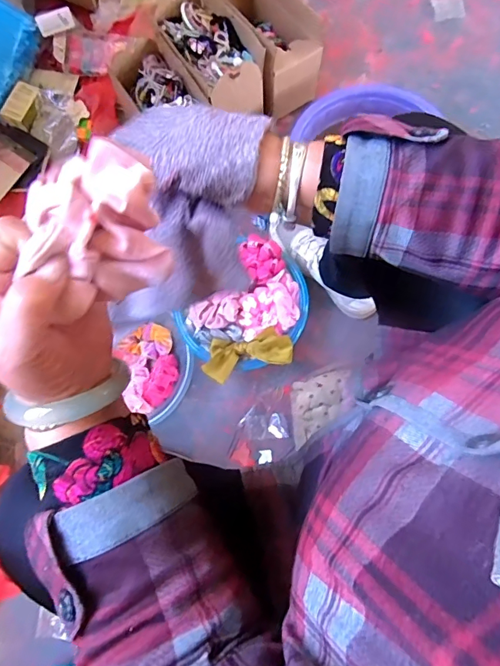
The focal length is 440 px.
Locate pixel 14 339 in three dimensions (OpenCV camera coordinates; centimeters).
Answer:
(-11.3, 0.3, 20.8)

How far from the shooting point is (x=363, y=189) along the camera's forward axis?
0.291m

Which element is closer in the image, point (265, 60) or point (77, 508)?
point (77, 508)

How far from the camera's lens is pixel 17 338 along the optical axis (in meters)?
0.208

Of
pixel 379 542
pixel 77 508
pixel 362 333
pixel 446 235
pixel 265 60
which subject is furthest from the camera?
pixel 362 333

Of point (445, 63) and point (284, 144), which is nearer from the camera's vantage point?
point (284, 144)

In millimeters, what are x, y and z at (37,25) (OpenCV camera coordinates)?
(-428, -620, 839)

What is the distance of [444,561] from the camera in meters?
0.179

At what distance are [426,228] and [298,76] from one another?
2.058 ft

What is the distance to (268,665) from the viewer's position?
0.241m

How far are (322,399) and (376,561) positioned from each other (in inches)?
12.98

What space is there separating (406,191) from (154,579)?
0.285m

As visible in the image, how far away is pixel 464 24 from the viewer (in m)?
0.917

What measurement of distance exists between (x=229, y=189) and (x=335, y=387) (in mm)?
302

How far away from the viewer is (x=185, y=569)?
0.267 m

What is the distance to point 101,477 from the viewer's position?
256mm

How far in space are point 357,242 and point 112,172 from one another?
0.602 ft

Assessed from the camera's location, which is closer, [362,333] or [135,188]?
[135,188]

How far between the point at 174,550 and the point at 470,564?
0.544 ft

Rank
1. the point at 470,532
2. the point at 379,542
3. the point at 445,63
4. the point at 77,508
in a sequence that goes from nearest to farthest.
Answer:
the point at 470,532
the point at 379,542
the point at 77,508
the point at 445,63

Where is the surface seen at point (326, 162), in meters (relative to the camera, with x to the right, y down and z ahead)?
(0.051, -0.115, 0.291)

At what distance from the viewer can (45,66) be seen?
89.5 centimetres

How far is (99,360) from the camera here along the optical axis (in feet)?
0.894
